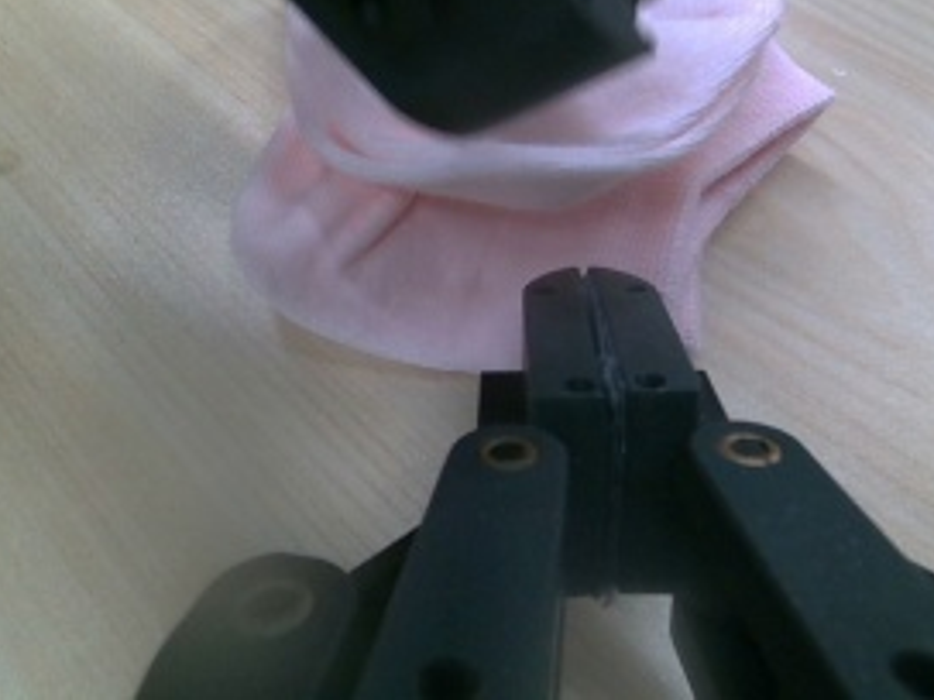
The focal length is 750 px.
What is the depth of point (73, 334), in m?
0.117
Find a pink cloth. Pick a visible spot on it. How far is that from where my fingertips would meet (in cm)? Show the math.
Where the fingertips would meet: pixel (576, 331), depth ≈ 11.2 cm
Pink cloth: pixel (403, 221), depth ≈ 11.4 cm
Forward = object depth − fingertip depth = 11.4 − 11.2 = 0.2 cm
Right of the fingertips ≈ -2.6 cm
Down from the fingertips ≈ -1.7 cm
Total distance = √(forward² + right² + down²) = √(0.2² + (-2.6)² + (-1.7)²) = 3.1 cm
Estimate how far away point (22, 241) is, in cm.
12.7
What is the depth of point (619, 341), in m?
0.073
